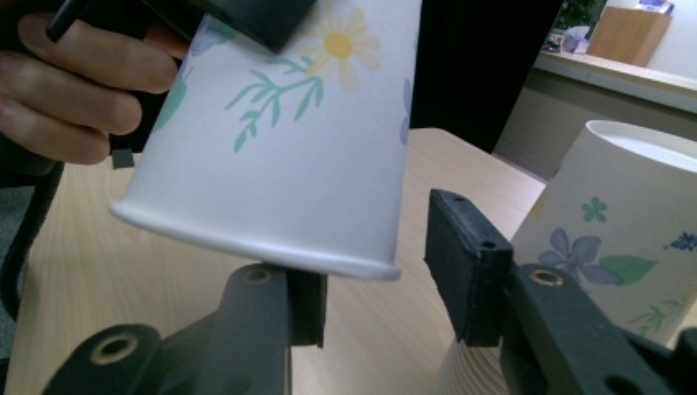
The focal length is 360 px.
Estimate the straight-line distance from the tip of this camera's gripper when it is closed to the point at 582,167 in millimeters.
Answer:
77

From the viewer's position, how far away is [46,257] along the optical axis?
0.274 metres

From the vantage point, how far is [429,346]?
0.255m

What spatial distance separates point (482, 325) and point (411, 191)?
0.373 metres

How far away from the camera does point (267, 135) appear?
7.3cm

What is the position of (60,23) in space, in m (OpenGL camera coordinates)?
(-0.093, 0.056, -0.115)

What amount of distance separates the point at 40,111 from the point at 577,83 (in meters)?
1.921

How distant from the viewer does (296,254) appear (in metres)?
0.069

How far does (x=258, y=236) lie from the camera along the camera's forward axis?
6.8 cm

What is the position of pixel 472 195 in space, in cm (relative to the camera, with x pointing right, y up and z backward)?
(16.2, 0.3, -46.4)

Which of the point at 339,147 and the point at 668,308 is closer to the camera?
the point at 339,147

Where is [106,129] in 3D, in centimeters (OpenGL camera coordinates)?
(-9.9, 2.8, -14.5)

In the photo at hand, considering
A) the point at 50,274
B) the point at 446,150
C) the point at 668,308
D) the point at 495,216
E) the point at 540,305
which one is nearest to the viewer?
the point at 540,305

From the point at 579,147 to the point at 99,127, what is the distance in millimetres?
187

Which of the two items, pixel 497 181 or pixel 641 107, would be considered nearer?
pixel 497 181

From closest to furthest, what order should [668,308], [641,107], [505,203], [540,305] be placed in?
[540,305]
[668,308]
[505,203]
[641,107]

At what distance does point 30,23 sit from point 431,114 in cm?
112.8

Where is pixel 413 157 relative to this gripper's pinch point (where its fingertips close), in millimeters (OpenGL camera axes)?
(90, 67, -429)

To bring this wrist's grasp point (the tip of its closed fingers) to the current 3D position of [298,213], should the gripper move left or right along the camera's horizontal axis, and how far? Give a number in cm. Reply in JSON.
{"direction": "left", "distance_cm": 1.9}

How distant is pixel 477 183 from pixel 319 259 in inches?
18.27

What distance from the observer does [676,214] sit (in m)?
0.107

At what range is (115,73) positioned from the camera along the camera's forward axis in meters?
0.137

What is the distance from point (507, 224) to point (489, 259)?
1.216ft

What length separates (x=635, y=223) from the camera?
0.367ft

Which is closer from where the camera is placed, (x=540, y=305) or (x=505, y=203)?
(x=540, y=305)

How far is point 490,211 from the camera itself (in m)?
0.434

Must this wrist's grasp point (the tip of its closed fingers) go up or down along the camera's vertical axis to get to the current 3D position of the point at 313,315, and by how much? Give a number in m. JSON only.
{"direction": "down", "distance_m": 0.019}
